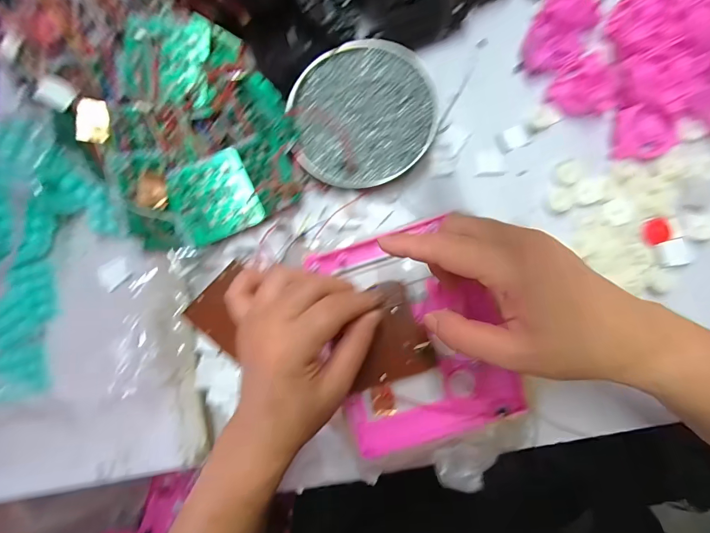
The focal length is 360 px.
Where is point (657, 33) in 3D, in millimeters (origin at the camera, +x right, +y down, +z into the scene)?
(254, -196, 299)

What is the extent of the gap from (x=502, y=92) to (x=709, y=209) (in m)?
0.20

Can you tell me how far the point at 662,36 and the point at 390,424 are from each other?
1.289ft

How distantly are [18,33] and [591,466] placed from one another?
67.2cm

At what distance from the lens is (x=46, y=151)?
1.075 ft

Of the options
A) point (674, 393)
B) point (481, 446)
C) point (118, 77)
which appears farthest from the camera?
point (118, 77)

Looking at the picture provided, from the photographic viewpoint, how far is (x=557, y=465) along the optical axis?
0.37m

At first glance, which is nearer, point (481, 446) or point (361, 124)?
point (481, 446)

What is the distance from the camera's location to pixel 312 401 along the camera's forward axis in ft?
0.73

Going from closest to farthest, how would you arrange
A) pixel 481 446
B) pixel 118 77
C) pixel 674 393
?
pixel 674 393
pixel 481 446
pixel 118 77

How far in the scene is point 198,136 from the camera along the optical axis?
33.0 cm

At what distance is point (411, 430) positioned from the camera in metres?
0.29

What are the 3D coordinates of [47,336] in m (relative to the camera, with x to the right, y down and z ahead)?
(-0.304, 0.069, 0.361)

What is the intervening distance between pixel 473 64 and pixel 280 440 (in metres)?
0.36

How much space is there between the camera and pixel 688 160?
0.31 metres

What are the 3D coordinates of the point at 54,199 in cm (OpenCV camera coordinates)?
(-29.3, -6.6, 35.4)

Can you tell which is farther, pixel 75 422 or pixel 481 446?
pixel 75 422

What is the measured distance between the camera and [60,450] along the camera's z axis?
0.34 m

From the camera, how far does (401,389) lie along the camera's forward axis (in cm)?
29.5

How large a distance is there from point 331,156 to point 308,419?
22.9 centimetres

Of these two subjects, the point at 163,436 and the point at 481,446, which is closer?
the point at 481,446

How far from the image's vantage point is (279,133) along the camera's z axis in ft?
1.09

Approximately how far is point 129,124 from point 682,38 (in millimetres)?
471
